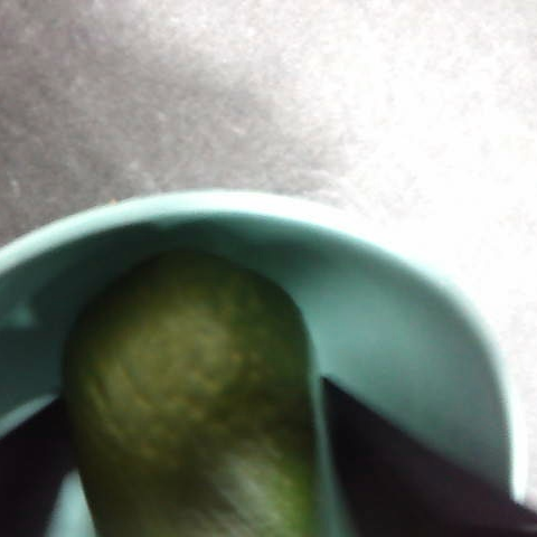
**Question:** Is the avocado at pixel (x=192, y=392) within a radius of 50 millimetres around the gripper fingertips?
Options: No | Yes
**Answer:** Yes

